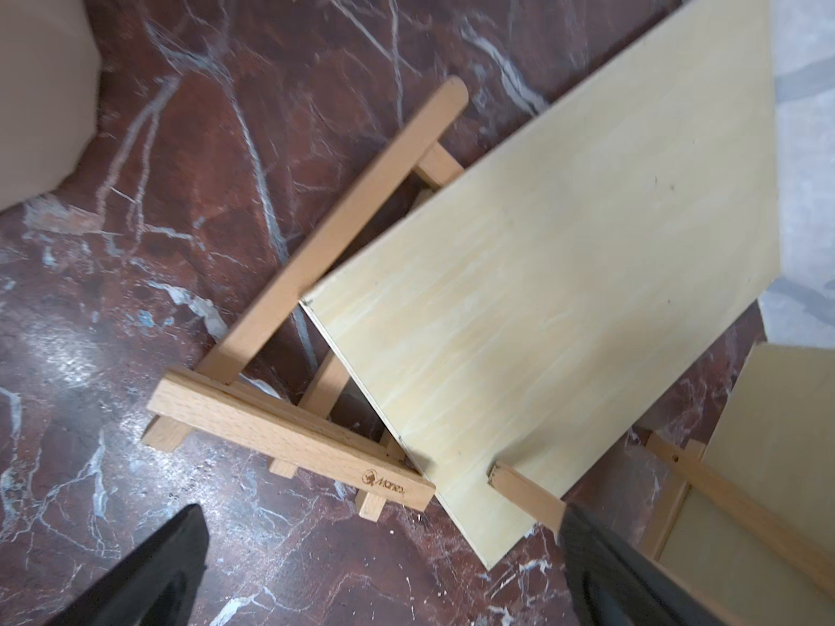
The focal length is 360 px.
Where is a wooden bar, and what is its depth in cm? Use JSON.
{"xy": [233, 412], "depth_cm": 19.1}
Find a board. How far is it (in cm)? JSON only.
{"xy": [522, 314], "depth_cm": 27.5}
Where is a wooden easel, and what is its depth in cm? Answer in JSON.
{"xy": [201, 398], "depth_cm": 18.3}
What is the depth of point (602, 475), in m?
0.38
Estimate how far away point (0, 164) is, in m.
0.14
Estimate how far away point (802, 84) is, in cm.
31.6
